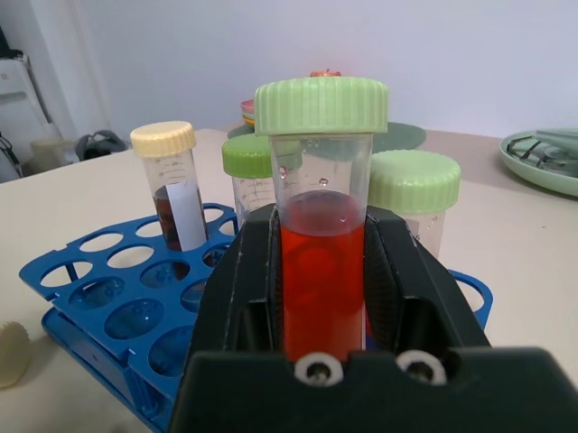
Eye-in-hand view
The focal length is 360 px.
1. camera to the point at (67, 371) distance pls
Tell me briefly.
About 198 mm from the camera.
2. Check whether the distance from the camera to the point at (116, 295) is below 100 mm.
no
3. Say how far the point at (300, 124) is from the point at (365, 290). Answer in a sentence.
It's about 47 mm.
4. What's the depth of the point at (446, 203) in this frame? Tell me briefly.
Looks like 111 mm.
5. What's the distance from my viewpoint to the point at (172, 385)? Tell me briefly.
Depth: 129 mm.
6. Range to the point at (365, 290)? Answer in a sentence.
I'd say 94 mm.
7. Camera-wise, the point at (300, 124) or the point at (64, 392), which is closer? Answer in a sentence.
The point at (300, 124) is nearer the lens.
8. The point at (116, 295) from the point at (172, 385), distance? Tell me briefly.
Somewhere around 83 mm.
